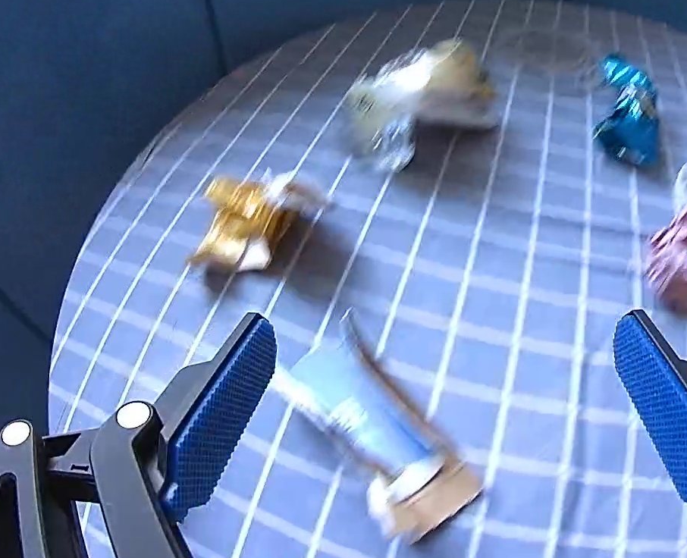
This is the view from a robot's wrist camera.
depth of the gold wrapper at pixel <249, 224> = 22.2 centimeters
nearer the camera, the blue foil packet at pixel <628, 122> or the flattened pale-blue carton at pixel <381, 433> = the flattened pale-blue carton
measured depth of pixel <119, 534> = 5.5 centimeters
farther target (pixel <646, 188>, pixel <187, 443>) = pixel <646, 188>
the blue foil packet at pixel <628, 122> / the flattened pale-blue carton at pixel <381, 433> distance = 20.7 centimeters
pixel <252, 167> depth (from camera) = 26.9 centimeters
